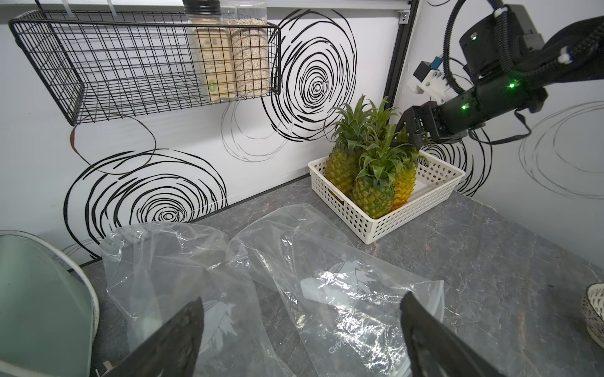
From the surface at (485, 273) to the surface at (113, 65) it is 0.76 m.
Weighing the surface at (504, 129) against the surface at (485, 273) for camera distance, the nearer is the surface at (485, 273).
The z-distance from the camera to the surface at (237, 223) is 0.53 m.
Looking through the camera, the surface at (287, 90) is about 0.55 m away.
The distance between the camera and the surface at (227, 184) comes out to 0.58 m.
